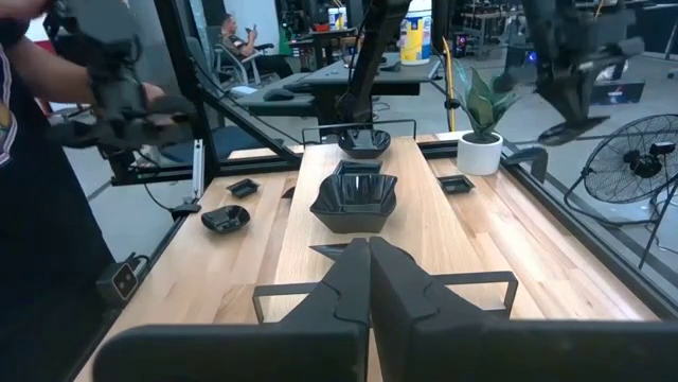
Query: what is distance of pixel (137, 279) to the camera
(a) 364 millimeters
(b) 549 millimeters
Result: b
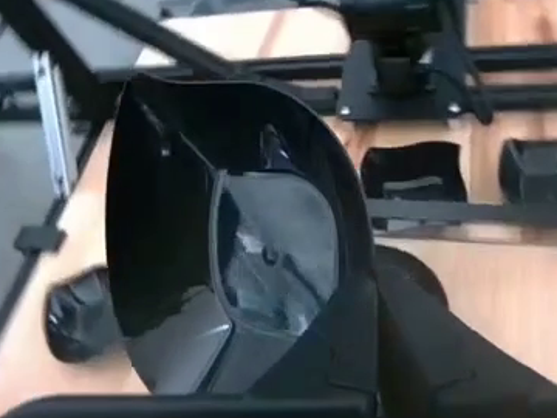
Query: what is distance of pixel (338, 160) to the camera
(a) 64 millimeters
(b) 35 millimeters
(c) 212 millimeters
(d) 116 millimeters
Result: d
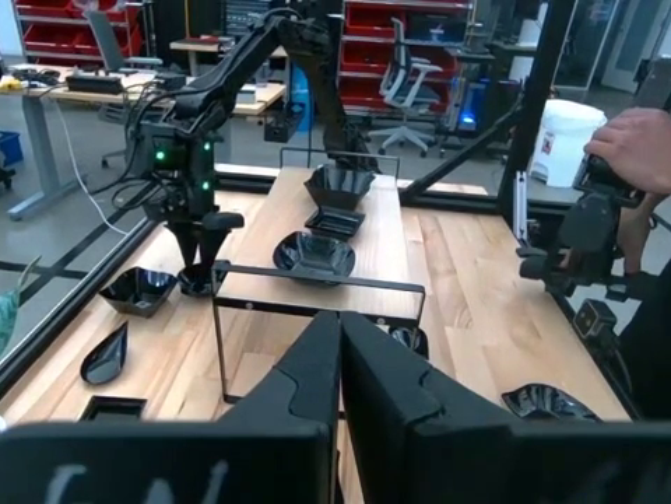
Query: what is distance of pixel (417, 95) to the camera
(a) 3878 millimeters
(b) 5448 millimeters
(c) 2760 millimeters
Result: a
